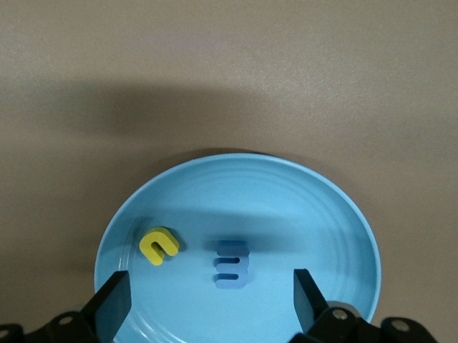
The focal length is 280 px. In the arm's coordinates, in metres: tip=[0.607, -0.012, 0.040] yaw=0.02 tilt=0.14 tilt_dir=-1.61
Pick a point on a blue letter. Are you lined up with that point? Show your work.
Blue letter: pixel (232, 264)
Going straight down, the gripper lands at: (215, 240)
Gap right in the image ~ 0.012 m
Gap up in the image ~ -0.017 m
Image right, in the arm's axes = (cos(yaw), sin(yaw)) = (cos(0.02), sin(0.02)) = (1.000, 0.020)
Image up, in the arm's axes = (-sin(yaw), cos(yaw)) = (-0.020, 1.000)
Move = gap right * image right + gap up * image up = 0.012 * (1.000, 0.020) + (-0.017) * (-0.020, 1.000) = (0.012, -0.017) m
Target = tip + move = (0.607, -0.012) + (0.012, -0.017) = (0.619, -0.029) m
Distance to move = sqrt(0.012**2 + (-0.017)**2) = 0.021 m
Lined up (within 0.02 m)? 0.021 >= 0.02, so no
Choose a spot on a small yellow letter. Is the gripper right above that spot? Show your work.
Small yellow letter: pixel (159, 245)
Going straight down, the gripper lands at: (215, 240)
Gap right in the image ~ -0.042 m
Gap up in the image ~ -0.004 m
Image right, in the arm's axes = (cos(yaw), sin(yaw)) = (cos(0.02), sin(0.02)) = (1.000, 0.020)
Image up, in the arm's axes = (-sin(yaw), cos(yaw)) = (-0.020, 1.000)
Move = gap right * image right + gap up * image up = -0.042 * (1.000, 0.020) + (-0.004) * (-0.020, 1.000) = (-0.042, -0.005) m
Target = tip + move = (0.607, -0.012) + (-0.042, -0.005) = (0.565, -0.017) m
Distance to move = sqrt((-0.042)**2 + (-0.005)**2) = 0.042 m
Lined up (within 0.02 m)? 0.042 >= 0.02, so no
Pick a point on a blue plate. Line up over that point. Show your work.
Blue plate: pixel (323, 214)
Going straight down, the gripper lands at: (215, 240)
Gap right in the image ~ 0.075 m
Gap up in the image ~ 0.021 m
Image right, in the arm's axes = (cos(yaw), sin(yaw)) = (cos(0.02), sin(0.02)) = (1.000, 0.020)
Image up, in the arm's axes = (-sin(yaw), cos(yaw)) = (-0.020, 1.000)
Move = gap right * image right + gap up * image up = 0.075 * (1.000, 0.020) + 0.021 * (-0.020, 1.000) = (0.075, 0.023) m
Target = tip + move = (0.607, -0.012) + (0.075, 0.023) = (0.682, 0.011) m
Distance to move = sqrt(0.075**2 + 0.023**2) = 0.078 m
Already lined up (within 0.02 m)? 0.078 >= 0.02, so no
